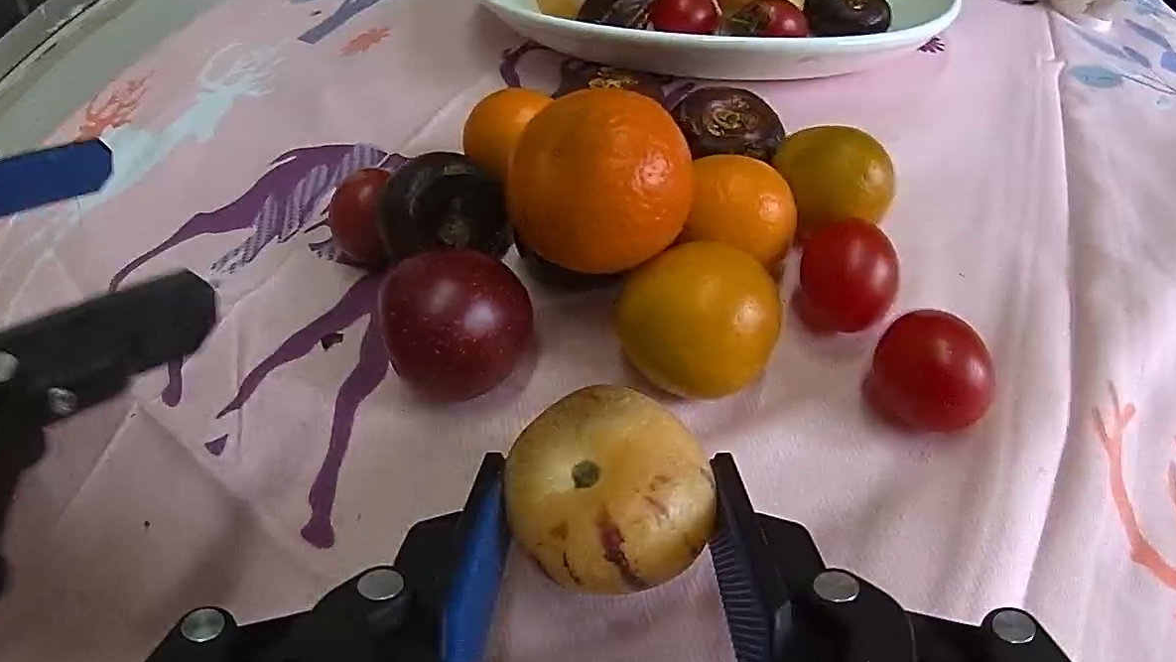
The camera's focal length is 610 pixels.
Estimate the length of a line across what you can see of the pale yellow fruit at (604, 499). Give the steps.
True size ≈ 3.6 cm
Edge pixels: (536, 563), (684, 426)
Apparent size = √((684 − 536)² + (563 − 426)²) = 202 px
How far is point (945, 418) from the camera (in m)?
0.127
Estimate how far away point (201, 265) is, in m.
0.202
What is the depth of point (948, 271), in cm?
17.0
